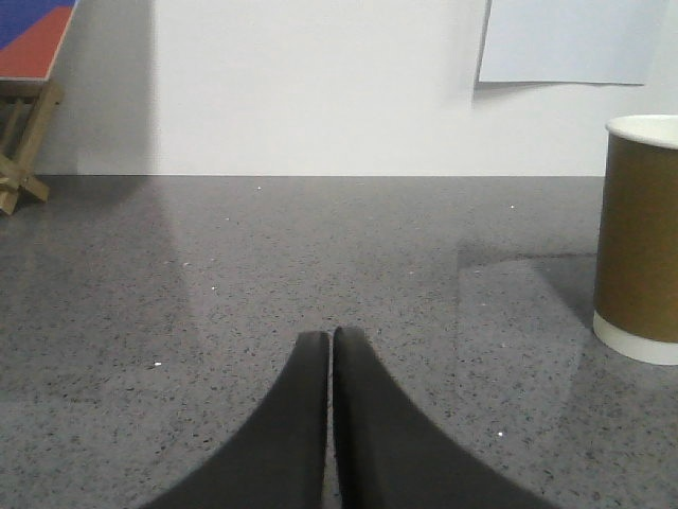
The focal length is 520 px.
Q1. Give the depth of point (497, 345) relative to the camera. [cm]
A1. The z-distance from the camera to point (497, 345) is 31.7 centimetres.

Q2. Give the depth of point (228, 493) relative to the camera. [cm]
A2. The z-distance from the camera to point (228, 493) is 6.1 centimetres.

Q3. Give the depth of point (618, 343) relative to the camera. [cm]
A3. The z-distance from the camera to point (618, 343) is 31.2 centimetres.

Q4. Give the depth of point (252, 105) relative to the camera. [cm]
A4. The z-distance from the camera to point (252, 105) is 64.1 centimetres.

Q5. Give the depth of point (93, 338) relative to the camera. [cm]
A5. The z-distance from the camera to point (93, 338) is 32.6 centimetres.

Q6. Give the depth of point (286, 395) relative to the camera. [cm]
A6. The z-distance from the camera to point (286, 395) is 8.7 centimetres.

